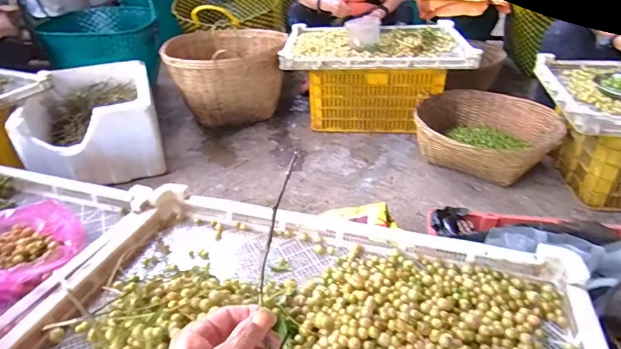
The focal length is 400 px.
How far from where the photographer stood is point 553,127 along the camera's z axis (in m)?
1.487

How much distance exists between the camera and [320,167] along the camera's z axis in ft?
5.213

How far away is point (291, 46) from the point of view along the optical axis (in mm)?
1781

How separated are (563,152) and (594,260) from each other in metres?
0.754

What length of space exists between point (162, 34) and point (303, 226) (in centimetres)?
185.3

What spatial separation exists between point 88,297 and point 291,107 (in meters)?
1.540

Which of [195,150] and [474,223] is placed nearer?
[474,223]

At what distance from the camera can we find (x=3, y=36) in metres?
1.680

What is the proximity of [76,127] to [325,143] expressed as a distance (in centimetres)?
102.2

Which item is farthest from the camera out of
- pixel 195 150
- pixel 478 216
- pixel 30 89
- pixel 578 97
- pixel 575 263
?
pixel 195 150

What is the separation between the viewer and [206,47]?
214.2 centimetres

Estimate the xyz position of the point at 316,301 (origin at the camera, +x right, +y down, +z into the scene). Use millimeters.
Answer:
(9, 204, 636)

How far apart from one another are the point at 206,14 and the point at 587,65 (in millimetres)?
1750

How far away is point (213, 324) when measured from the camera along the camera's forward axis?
0.322 meters

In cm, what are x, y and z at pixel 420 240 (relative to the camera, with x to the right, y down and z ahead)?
(20.9, 12.6, 75.5)

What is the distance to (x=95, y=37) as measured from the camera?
5.794ft

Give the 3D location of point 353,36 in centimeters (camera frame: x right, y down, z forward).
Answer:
(18.8, -60.8, 174.6)

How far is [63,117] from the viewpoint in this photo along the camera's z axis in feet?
5.478

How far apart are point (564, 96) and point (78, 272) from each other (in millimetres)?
1350

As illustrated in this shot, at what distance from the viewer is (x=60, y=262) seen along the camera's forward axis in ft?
2.230

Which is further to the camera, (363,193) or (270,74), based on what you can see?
(270,74)

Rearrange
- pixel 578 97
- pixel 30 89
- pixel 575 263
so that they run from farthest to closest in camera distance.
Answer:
pixel 30 89
pixel 578 97
pixel 575 263
